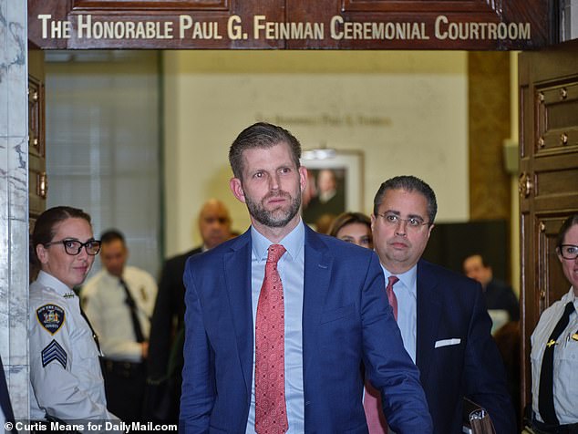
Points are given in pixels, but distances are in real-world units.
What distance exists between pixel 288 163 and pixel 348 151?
332 inches

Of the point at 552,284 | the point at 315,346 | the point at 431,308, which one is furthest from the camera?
the point at 552,284

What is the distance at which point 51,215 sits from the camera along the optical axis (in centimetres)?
499

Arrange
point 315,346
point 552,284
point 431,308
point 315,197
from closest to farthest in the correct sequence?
point 315,346 → point 431,308 → point 552,284 → point 315,197

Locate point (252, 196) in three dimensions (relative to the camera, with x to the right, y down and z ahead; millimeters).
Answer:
(-131, -73, 3562)

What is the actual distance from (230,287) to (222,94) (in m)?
8.39

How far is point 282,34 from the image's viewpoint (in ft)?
17.2

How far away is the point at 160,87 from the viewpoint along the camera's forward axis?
470 inches

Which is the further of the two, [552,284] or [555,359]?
[552,284]

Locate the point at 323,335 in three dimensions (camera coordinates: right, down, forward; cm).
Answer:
(12, 41, 351)

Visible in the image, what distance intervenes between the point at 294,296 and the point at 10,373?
136 centimetres

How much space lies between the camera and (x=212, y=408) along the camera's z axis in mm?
3588

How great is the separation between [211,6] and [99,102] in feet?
23.1

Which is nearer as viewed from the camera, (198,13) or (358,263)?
(358,263)

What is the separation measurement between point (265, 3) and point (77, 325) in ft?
6.29

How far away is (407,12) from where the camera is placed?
531 centimetres

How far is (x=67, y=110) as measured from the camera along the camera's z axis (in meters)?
11.9

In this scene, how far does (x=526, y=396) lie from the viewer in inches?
213

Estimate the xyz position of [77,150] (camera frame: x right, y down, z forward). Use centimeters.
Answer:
(-252, -79, 1201)

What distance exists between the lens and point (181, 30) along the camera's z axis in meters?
5.21

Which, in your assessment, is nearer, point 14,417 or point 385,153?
point 14,417

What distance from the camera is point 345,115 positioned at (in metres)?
11.9

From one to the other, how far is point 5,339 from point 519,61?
321 centimetres
